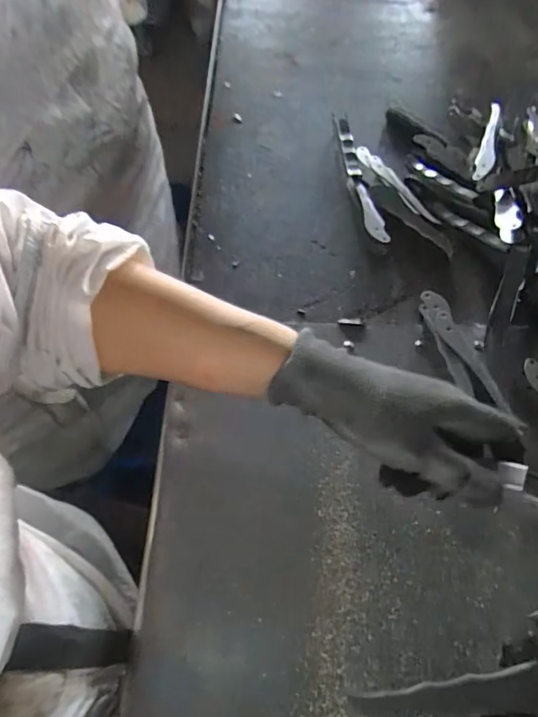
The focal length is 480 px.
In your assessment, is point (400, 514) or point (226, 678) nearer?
point (226, 678)

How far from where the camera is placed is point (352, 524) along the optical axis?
1.156 ft

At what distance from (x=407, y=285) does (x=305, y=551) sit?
287mm

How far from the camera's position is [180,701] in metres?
0.299

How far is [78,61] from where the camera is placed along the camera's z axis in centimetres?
66.5

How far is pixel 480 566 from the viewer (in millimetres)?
331

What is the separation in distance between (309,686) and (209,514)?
5.23 inches

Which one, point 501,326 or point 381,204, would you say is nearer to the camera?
point 501,326

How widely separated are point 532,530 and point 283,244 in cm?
37.0

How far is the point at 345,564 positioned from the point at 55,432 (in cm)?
77.8

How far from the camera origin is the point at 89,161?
0.724 m

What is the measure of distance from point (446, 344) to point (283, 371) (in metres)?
0.217

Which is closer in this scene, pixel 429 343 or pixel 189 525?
pixel 189 525

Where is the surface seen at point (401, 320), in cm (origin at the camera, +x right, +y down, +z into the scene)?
(13.3, -3.6, 46.8)

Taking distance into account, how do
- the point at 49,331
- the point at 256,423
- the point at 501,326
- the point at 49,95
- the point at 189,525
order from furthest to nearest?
the point at 49,95
the point at 501,326
the point at 256,423
the point at 189,525
the point at 49,331

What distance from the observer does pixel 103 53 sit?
737mm

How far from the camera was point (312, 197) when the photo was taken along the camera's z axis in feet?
1.919

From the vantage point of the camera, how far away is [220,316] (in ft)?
0.953

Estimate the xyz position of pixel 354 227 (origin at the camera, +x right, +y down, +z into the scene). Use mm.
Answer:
(98, -143, 538)

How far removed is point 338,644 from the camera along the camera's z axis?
306 mm

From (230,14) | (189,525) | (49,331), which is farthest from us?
(230,14)

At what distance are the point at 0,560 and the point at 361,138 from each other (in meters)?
0.605

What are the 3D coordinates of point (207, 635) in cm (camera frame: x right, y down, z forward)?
(-3.9, 18.5, 31.6)
